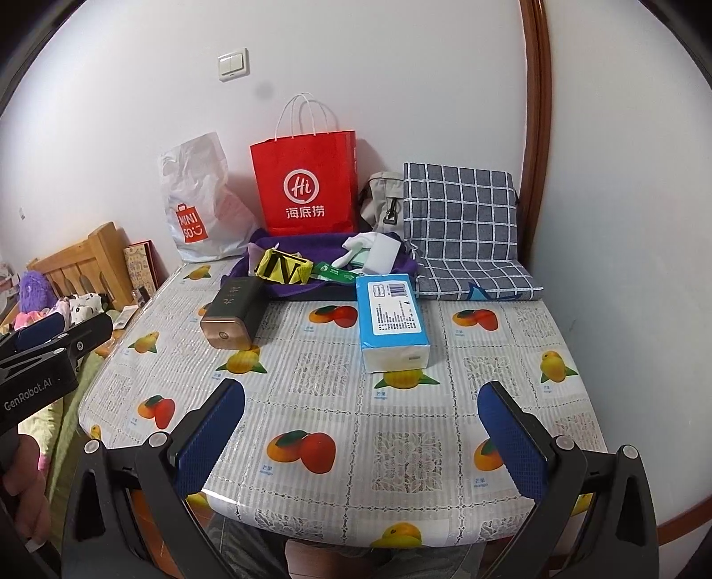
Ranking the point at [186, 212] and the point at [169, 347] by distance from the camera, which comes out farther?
point at [186, 212]

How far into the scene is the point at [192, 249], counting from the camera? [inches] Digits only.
25

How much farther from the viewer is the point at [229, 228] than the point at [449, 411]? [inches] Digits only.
12

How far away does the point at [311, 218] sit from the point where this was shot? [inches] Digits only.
25

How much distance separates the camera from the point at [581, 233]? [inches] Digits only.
18

